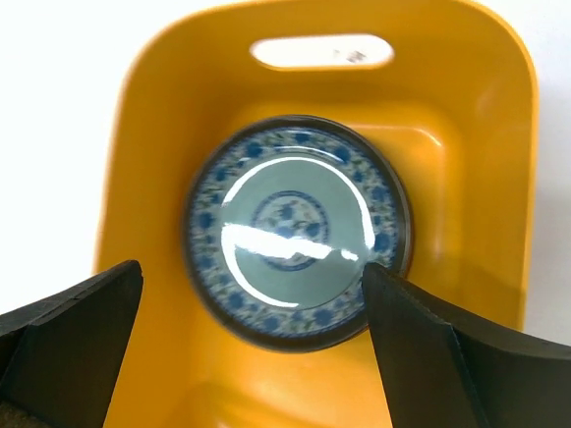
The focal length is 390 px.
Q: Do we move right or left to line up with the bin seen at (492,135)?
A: Pretty sure it's right.
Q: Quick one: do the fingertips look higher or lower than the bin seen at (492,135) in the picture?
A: In the picture, the fingertips appear lower than the bin seen at (492,135).
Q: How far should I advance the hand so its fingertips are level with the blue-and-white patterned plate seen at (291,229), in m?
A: About 0.080 meters.
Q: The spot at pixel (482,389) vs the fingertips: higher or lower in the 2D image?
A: The spot at pixel (482,389) is lower in the 2D image.
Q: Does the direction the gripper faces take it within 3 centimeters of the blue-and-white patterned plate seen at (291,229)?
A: no
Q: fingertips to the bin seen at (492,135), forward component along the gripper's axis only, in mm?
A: Roughly 77 millimeters ahead of the tips.
